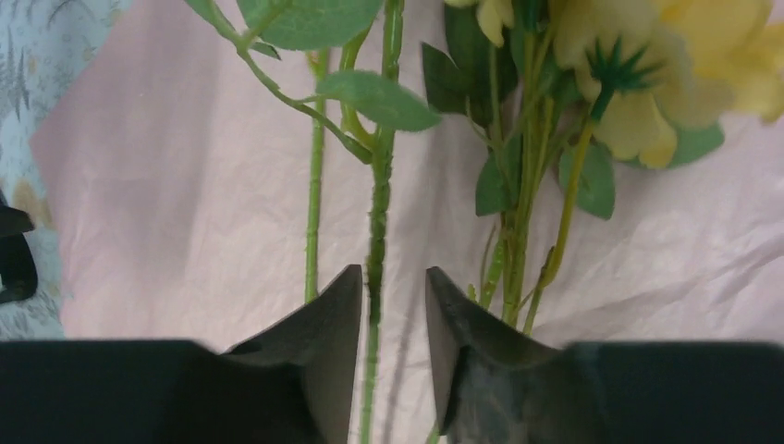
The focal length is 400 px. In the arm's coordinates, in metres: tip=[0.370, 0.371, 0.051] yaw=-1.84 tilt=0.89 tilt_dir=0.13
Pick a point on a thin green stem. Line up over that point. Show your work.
Thin green stem: at (312, 233)
Spot straight below the gripper: (433, 259)
Error right in the picture ≈ -0.070 m
Error up in the picture ≈ 0.010 m
Picture right, in the arm's axes = (cos(yaw), sin(yaw)) = (cos(-1.84), sin(-1.84)) = (-0.266, -0.964)
Picture up, in the arm's axes = (-sin(yaw), cos(yaw)) = (0.964, -0.266)
Move = error right × picture right + error up × picture up = -0.070 × (-0.266, -0.964) + 0.010 × (0.964, -0.266) = (0.028, 0.065) m
Goal = tip + move = (0.370, 0.371) + (0.028, 0.065) = (0.398, 0.436) m
Length of the move = √(0.028² + 0.065²) = 0.071 m
Lined up to begin with (within 0.02 m)? 0.071 ≥ 0.02, so no
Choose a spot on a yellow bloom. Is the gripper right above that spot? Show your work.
Yellow bloom: at (716, 50)
Spot straight below the gripper: (433, 259)
Error right in the picture ≈ 0.095 m
Error up in the picture ≈ 0.069 m
Picture right, in the arm's axes = (cos(yaw), sin(yaw)) = (cos(-1.84), sin(-1.84)) = (-0.266, -0.964)
Picture up, in the arm's axes = (-sin(yaw), cos(yaw)) = (0.964, -0.266)
Move = error right × picture right + error up × picture up = 0.095 × (-0.266, -0.964) + 0.069 × (0.964, -0.266) = (0.041, -0.110) m
Goal = tip + move = (0.370, 0.371) + (0.041, -0.110) = (0.411, 0.261) m
Length of the move = √(0.041² + (-0.110)²) = 0.117 m
Lined up (within 0.02 m)? 0.117 ≥ 0.02, so no
